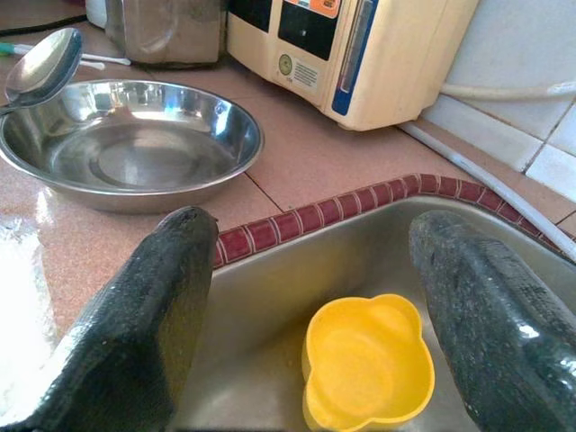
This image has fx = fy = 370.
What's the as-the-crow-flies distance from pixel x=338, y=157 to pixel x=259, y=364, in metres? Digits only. 0.191
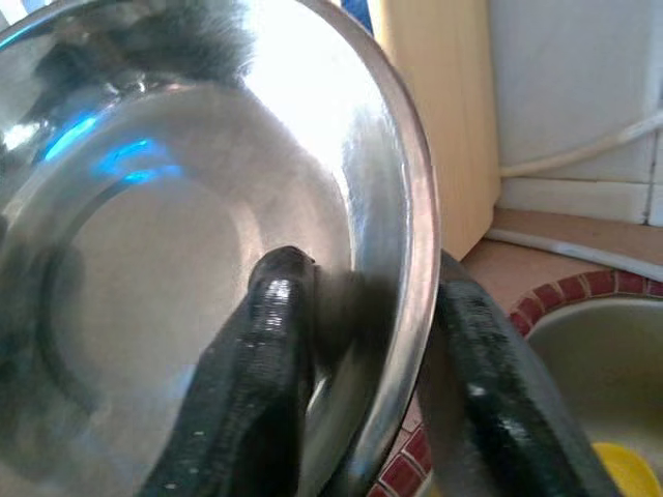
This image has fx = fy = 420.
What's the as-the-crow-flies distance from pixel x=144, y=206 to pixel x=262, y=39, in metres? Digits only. 0.069
